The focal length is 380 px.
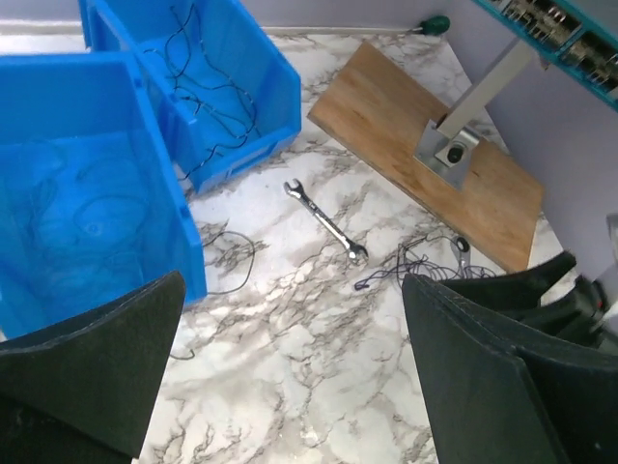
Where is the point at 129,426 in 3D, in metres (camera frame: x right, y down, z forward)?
(-0.050, 0.052, 0.102)

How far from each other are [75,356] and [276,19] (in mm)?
635

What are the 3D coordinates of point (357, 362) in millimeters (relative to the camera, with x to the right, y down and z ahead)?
(56, 154, 462)

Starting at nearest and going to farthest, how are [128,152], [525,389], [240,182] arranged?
[525,389]
[128,152]
[240,182]

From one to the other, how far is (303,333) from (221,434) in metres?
0.14

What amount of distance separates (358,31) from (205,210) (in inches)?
18.21

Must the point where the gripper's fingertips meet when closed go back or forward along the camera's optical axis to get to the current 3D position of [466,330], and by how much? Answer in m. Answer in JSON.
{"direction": "back", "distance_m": 0.057}

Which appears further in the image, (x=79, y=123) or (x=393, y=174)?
(x=393, y=174)

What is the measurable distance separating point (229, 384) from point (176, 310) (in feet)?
0.95

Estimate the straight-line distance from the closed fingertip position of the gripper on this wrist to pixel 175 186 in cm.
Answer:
22.0

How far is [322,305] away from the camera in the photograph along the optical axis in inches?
18.44

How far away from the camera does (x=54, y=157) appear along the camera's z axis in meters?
0.40

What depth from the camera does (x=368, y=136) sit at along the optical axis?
0.58 metres

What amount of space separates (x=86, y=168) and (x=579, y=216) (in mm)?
788

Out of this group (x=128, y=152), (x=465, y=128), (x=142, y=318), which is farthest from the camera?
(x=465, y=128)

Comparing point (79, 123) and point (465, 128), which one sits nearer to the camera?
point (79, 123)

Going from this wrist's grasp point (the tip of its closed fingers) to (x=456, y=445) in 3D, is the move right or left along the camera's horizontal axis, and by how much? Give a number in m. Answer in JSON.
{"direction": "right", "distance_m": 0.044}

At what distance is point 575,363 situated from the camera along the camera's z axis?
6.1 centimetres

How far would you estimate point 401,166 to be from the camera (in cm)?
58.8

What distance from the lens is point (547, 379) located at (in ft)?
0.20

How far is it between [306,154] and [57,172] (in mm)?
302

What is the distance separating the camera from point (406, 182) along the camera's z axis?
1.905 feet

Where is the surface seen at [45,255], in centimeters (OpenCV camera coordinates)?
(-25.8, 1.8, 36.3)

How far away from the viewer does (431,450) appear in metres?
0.46

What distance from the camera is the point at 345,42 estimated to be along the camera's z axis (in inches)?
25.85

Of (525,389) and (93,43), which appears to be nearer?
(525,389)

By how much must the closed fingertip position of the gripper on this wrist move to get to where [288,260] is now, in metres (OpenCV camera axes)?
(-0.023, 0.011, 0.322)
